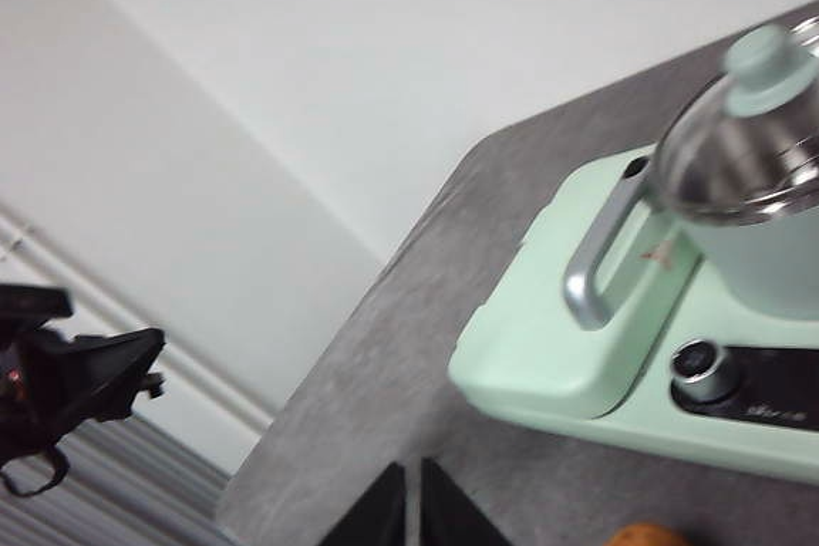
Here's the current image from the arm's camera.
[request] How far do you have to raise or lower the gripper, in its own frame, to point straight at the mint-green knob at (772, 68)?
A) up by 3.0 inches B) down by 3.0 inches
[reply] A
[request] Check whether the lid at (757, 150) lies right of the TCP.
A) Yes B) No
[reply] A
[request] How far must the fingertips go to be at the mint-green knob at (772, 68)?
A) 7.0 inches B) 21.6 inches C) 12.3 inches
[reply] C
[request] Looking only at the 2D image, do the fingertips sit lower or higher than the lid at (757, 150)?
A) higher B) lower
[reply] B
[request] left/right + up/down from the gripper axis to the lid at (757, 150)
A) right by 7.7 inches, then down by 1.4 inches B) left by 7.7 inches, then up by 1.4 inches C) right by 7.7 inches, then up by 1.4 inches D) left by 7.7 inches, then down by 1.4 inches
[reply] C
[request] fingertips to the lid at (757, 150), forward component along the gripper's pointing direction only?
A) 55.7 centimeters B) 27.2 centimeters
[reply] B
